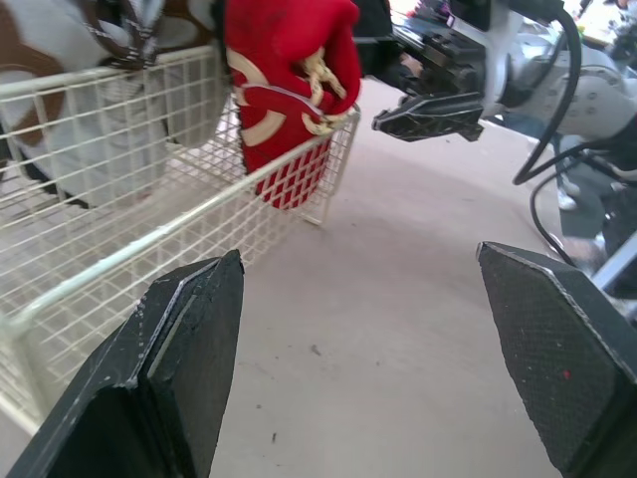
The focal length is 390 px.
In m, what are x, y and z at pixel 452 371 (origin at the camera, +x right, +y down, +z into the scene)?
(0.088, 0.091, 0.263)

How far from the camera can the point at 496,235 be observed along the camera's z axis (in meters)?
0.403

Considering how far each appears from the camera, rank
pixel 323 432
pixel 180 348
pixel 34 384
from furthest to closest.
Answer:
1. pixel 323 432
2. pixel 34 384
3. pixel 180 348

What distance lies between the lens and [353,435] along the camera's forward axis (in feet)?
0.716

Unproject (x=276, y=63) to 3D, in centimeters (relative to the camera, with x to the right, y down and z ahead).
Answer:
(-2.3, -8.8, 19.9)

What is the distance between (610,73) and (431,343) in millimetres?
228

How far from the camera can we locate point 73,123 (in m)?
0.183

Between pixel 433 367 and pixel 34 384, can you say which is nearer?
pixel 34 384

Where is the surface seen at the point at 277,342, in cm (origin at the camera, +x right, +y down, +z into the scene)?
(-2.9, 6.9, 25.7)

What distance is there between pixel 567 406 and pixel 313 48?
179 millimetres

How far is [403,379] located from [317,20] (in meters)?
0.213

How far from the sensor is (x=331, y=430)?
0.219 m

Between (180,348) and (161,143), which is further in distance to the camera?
(161,143)

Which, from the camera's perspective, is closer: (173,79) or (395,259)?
(173,79)

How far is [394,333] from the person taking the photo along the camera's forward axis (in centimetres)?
28.0

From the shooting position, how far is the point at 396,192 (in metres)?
0.428

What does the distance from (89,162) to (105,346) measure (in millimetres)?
180

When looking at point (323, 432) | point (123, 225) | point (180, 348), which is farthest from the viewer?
point (123, 225)

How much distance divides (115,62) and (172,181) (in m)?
0.210

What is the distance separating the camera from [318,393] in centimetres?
23.4

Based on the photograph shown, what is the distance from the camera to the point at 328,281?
309mm

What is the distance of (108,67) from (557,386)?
19.7 cm

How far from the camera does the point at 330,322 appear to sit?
10.95 inches
